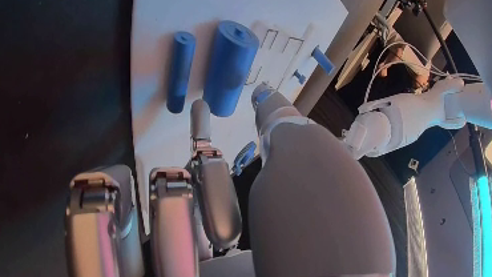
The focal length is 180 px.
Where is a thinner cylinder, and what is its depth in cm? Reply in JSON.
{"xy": [181, 71], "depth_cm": 11.0}
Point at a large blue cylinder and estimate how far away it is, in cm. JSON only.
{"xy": [229, 67], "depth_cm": 12.1}
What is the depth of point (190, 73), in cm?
13.7
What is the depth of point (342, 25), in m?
0.325
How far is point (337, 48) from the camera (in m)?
0.416
